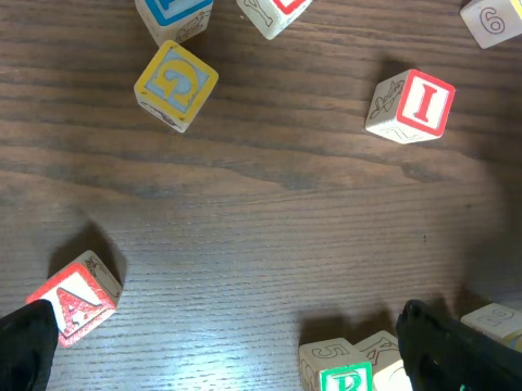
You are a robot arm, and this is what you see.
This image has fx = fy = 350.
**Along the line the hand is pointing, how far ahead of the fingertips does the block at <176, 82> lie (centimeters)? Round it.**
10 cm

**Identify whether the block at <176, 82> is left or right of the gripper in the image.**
left

